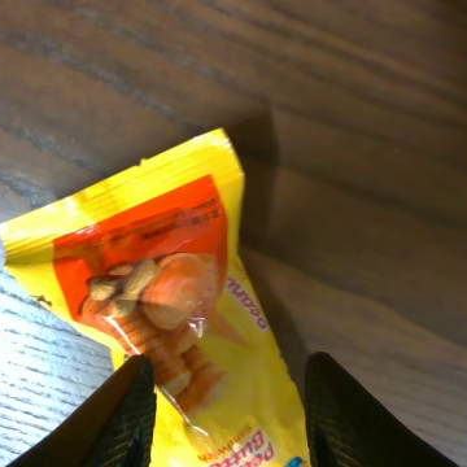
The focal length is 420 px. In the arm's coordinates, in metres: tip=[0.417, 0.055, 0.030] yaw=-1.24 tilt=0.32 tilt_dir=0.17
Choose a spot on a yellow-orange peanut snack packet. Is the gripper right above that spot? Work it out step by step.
Yellow-orange peanut snack packet: pixel (122, 252)
Where the gripper would land: (221, 359)
Offset right in the image ~ -0.024 m
Offset up in the image ~ 0.028 m
Image right, in the arm's axes = (cos(yaw), sin(yaw)) = (cos(-1.24), sin(-1.24)) = (0.325, -0.946)
Image up, in the arm's axes = (-sin(yaw), cos(yaw)) = (0.946, 0.325)
Move = offset right * image right + offset up * image up = -0.024 * (0.325, -0.946) + 0.028 * (0.946, 0.325) = (0.019, 0.032) m
New position = tip + move = (0.417, 0.055) + (0.019, 0.032) = (0.436, 0.087) m
Length of the move = sqrt(0.019**2 + 0.032**2) = 0.037 m
Lined up (within 0.02 m)? 0.037 >= 0.02, so no
